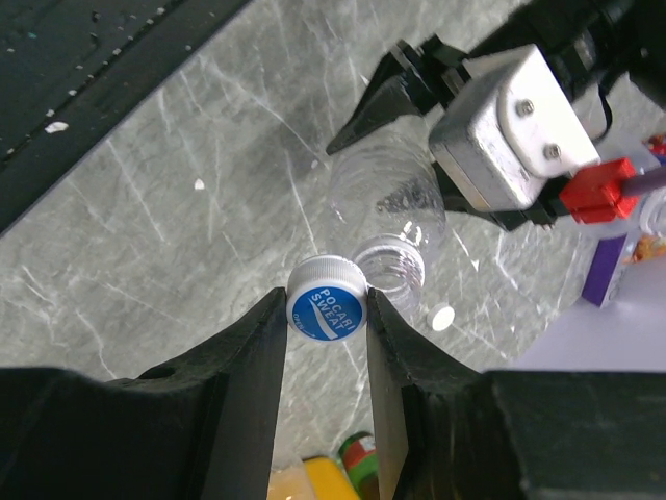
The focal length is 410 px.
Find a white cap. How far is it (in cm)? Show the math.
Location: (327, 289)
Opposite edges: (327, 255), (327, 341)
Size in pixels = 341 - 255 = 86 px
Actual size ≈ 3.1 cm
Depth = focal length · actual size / size in pixels = 410 · 3.1 / 86 = 14.8 cm
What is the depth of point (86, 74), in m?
0.278
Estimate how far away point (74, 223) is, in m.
0.315
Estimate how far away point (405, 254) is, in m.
0.176
